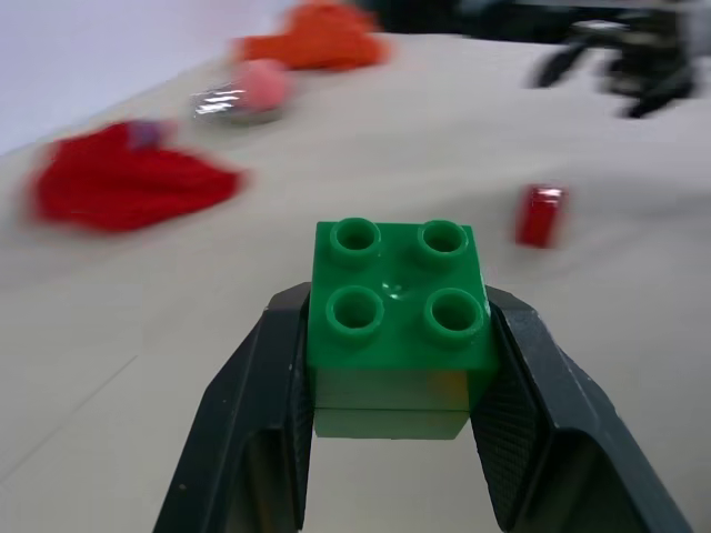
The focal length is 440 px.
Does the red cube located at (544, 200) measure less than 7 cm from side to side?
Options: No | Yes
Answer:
Yes
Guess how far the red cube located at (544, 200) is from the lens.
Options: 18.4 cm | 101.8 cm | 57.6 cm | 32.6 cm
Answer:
32.6 cm
